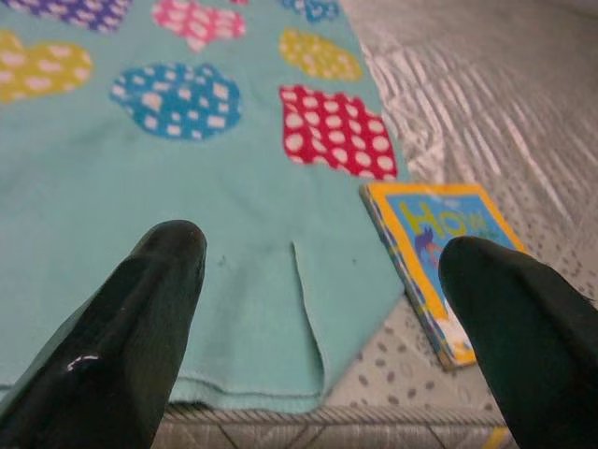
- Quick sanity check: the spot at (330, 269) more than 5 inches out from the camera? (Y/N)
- Y.
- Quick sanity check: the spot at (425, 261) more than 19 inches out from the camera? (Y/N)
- N.
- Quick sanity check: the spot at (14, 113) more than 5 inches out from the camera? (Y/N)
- Y.
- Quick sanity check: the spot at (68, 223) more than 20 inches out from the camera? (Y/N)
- N.
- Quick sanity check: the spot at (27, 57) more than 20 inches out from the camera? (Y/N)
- N.
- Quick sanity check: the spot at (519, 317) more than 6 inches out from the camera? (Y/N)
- N.
